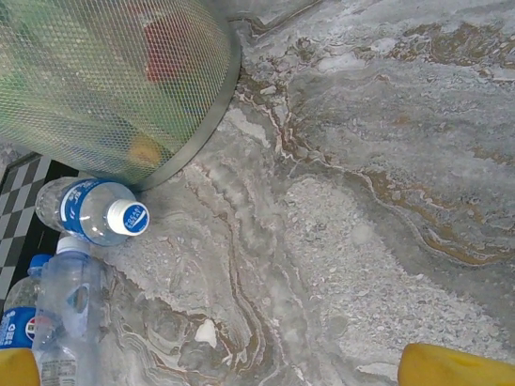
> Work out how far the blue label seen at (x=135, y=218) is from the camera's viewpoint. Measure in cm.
Close to 31.4 cm.
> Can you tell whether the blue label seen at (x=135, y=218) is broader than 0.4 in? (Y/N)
Y
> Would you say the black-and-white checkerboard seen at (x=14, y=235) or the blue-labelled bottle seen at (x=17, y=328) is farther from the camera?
the black-and-white checkerboard
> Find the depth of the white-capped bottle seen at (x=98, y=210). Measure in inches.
Around 12.5 in.
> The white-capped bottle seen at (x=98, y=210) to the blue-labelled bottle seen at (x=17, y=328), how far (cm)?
They're about 14.9 cm apart.
